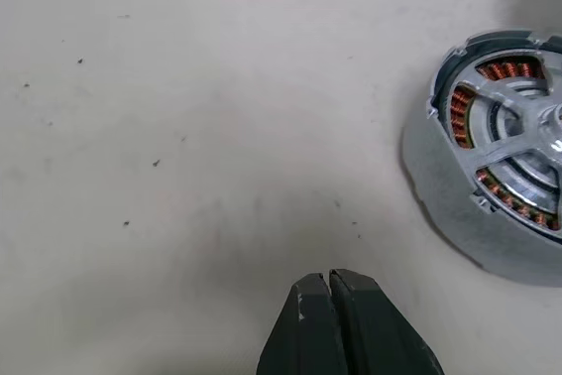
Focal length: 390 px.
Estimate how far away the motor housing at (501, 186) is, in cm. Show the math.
Actual size ~ 8.4 cm
Edge pixels: (501, 32), (501, 275)
Size in the image = 275 - 32 = 243 px
Distance = focal length * actual size / size in the image = 390 * 8.4 / 243 = 13.5 cm
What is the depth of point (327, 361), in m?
0.07
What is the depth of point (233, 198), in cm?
12.4
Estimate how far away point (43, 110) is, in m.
0.13
